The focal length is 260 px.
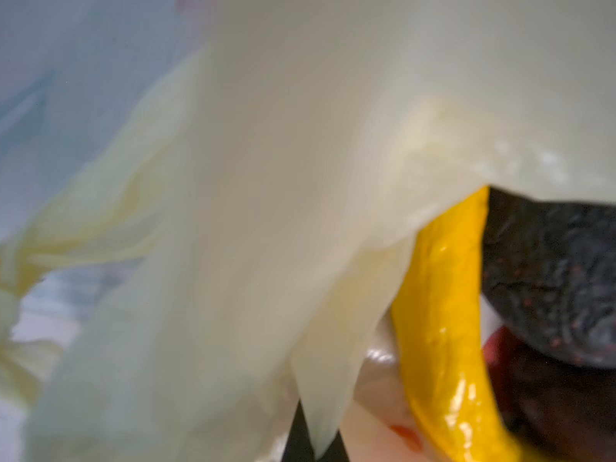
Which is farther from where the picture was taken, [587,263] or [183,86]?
[183,86]

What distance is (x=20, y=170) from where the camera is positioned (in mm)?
92

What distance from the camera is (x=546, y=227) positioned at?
0.065m

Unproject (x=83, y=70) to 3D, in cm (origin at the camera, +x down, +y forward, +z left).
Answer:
(-5.1, 9.5, 7.7)

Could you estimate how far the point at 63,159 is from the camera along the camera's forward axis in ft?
0.308

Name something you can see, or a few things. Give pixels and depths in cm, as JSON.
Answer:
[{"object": "banana", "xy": [444, 320], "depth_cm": 7.1}]

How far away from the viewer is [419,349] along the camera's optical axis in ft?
0.250

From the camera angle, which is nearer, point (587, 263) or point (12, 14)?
point (587, 263)

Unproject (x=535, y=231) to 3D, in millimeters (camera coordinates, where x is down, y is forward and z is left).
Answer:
(0, 67, -60)

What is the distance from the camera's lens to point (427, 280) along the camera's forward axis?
73mm

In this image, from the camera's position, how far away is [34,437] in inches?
3.65

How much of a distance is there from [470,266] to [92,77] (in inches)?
5.33

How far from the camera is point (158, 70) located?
0.320ft

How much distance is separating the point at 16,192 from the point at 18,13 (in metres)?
0.054

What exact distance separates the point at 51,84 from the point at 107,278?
64 mm

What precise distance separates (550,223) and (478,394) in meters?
0.049

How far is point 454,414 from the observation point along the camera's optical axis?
0.240ft

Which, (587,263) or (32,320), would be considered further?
(32,320)
